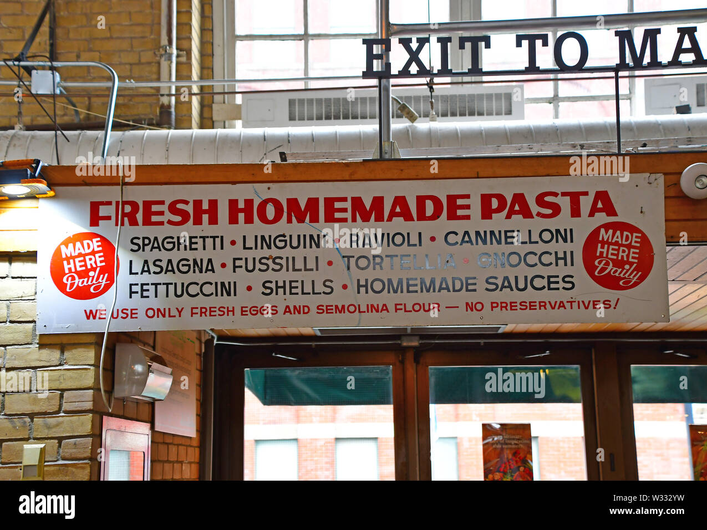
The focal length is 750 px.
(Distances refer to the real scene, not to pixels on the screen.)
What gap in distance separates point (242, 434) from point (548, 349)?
2517 millimetres

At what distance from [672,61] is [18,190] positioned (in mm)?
3169

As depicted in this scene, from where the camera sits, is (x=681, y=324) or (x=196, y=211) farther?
(x=681, y=324)

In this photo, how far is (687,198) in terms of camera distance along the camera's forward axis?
11.7ft

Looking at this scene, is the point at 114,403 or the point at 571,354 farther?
the point at 571,354

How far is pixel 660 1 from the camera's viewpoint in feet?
21.8

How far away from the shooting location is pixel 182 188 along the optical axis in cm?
358

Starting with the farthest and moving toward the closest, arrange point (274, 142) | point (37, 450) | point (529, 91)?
point (529, 91)
point (274, 142)
point (37, 450)

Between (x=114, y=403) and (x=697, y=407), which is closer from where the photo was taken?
(x=114, y=403)

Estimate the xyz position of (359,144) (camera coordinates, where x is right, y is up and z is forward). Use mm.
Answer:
(40, 861, 5363)

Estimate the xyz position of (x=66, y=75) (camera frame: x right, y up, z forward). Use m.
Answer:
(-2.34, 1.55, 6.09)

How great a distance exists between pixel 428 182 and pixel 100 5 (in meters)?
3.99

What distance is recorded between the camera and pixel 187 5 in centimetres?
622

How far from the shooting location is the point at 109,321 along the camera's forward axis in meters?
3.41

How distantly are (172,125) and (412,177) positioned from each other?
2987 mm

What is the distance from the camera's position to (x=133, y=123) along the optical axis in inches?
233

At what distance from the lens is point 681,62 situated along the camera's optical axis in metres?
3.67

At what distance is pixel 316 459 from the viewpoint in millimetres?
5816

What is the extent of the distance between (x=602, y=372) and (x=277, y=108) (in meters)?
3.37

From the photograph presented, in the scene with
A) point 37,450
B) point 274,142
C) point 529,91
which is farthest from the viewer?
point 529,91

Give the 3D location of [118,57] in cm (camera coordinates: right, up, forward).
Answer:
(-193, 170, 614)

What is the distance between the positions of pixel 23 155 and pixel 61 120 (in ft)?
2.77

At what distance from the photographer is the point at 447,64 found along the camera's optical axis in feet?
12.1
